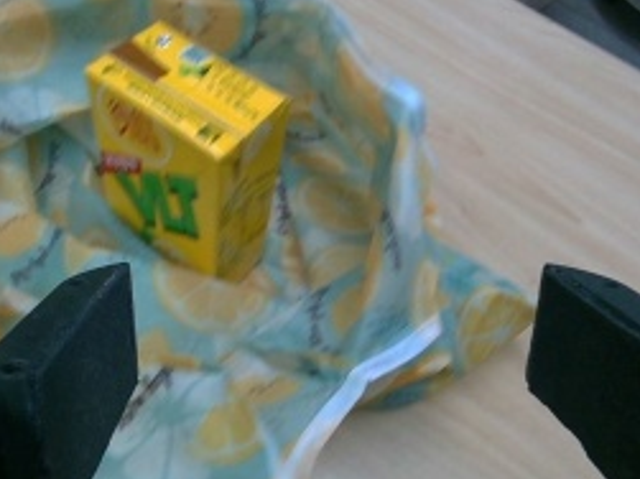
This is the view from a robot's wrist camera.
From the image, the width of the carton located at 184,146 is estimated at 0.079 m.
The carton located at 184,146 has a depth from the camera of 0.186 m.
